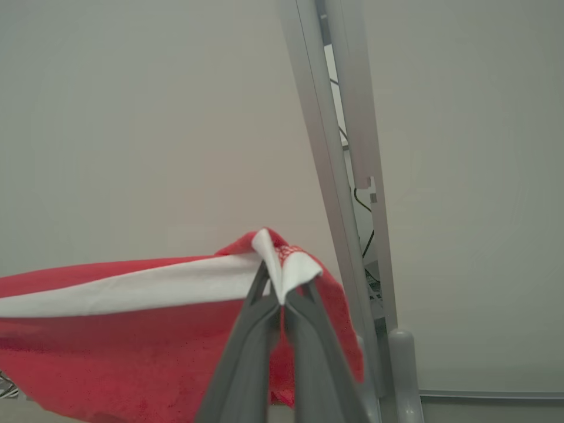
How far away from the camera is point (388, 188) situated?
1.076ft

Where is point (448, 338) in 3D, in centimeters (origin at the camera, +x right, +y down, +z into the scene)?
(23.7, 18.0, 41.0)

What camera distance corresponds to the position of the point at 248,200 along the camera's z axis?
0.369m

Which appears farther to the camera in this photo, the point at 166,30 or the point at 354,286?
the point at 354,286

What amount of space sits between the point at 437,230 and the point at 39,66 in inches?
20.25

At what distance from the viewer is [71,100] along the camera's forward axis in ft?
1.144

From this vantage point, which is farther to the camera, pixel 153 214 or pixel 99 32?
pixel 153 214

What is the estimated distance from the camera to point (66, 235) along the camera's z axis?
465 mm

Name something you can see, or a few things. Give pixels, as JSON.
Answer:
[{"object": "garment", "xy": [98, 352]}]

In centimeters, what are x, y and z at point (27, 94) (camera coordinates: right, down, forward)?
(-32.9, -15.1, 35.7)

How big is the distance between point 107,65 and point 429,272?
0.459m

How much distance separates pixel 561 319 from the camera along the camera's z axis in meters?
0.349

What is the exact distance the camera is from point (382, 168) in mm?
319

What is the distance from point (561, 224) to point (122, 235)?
0.558m

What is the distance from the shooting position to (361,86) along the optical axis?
28.6cm

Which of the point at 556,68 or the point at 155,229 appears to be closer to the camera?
the point at 556,68

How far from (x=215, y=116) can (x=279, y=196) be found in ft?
0.394

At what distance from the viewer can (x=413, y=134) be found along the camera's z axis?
295 mm
